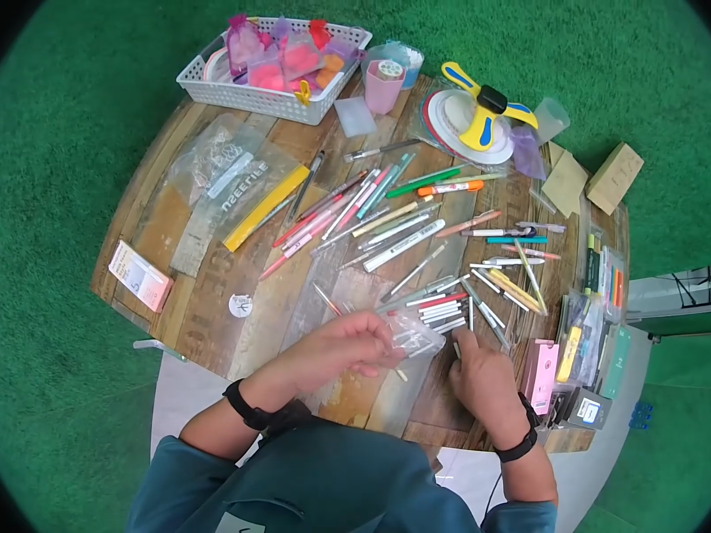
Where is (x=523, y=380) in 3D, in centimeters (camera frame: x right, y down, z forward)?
(28.9, 19.7, 37.9)

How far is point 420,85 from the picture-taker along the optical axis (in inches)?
18.86

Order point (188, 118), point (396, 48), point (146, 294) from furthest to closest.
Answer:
point (188, 118)
point (396, 48)
point (146, 294)

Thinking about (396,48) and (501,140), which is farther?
(501,140)

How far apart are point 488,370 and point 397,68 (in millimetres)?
472

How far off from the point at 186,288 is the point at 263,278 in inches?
5.33

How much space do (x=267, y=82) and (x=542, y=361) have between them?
695 mm

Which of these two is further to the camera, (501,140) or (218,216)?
(501,140)

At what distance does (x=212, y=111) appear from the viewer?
0.436 m

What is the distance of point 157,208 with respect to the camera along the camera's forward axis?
396 millimetres

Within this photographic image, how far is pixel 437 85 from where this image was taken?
484mm

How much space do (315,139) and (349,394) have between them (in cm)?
42.1

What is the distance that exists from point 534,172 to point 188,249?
25.84 inches

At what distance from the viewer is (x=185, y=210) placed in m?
0.399

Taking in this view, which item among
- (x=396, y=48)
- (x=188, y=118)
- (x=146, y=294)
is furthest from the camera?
(x=188, y=118)

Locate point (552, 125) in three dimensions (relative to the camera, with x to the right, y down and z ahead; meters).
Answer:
(0.400, -0.293, 0.398)

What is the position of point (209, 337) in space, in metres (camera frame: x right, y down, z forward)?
(-0.228, 0.109, 0.372)

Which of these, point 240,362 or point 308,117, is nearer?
point 240,362

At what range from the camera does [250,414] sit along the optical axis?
276 millimetres

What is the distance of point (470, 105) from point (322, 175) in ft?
1.014

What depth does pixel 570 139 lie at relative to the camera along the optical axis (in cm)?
44.6

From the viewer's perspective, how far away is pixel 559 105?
1.222 feet

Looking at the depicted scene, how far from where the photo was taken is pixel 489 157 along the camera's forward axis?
1.455 feet
